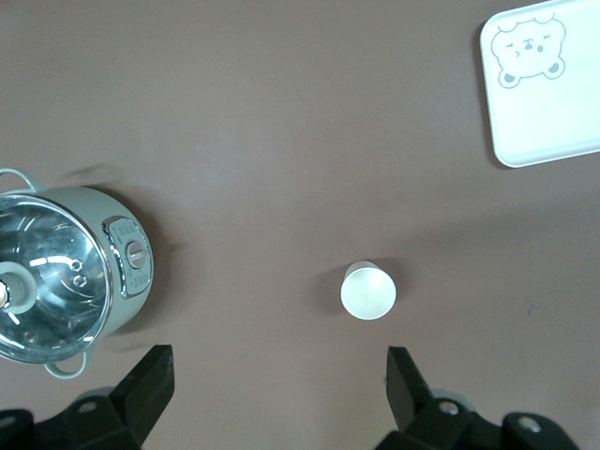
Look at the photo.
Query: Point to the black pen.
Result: Not in frame
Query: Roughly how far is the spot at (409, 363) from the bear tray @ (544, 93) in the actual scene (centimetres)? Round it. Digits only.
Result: 57
